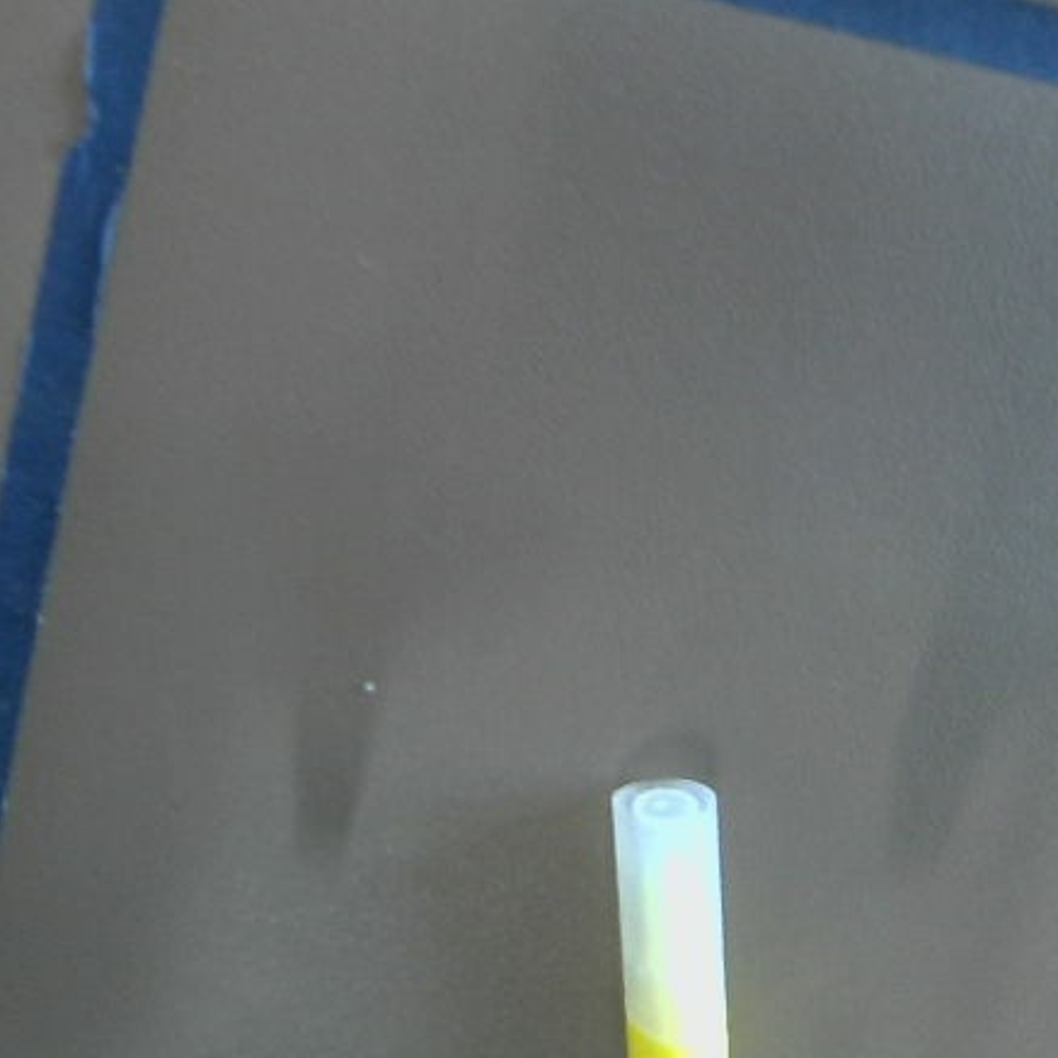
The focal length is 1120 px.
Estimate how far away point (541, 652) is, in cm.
16.6
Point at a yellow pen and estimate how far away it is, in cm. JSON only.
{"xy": [674, 923], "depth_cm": 16.9}
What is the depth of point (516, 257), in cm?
15.8
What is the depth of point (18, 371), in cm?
16.3
